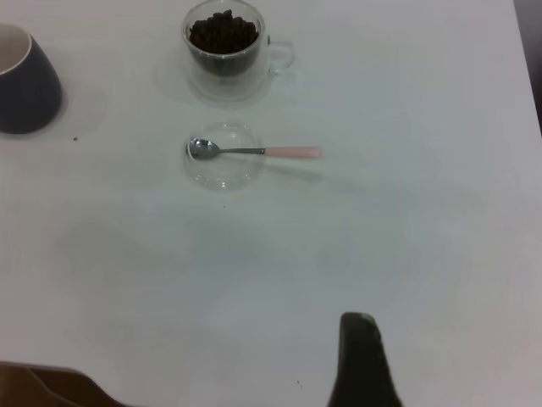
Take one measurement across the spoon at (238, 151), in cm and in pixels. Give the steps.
Actual span ≈ 13.9 cm
Opposite edges: (190, 148), (318, 157)
Apparent span = √((318 - 190)² + (157 - 148)²) = 128 px
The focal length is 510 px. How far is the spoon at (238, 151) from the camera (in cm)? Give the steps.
Distance = focal length · actual span / apparent span = 510 · 13.9 / 128 = 55.4 cm
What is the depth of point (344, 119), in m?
0.58
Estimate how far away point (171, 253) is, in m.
0.50
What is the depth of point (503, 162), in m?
0.56
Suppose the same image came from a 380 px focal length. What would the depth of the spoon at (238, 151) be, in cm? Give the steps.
Distance = focal length · actual span / apparent span = 380 · 13.9 / 128 = 41.3 cm
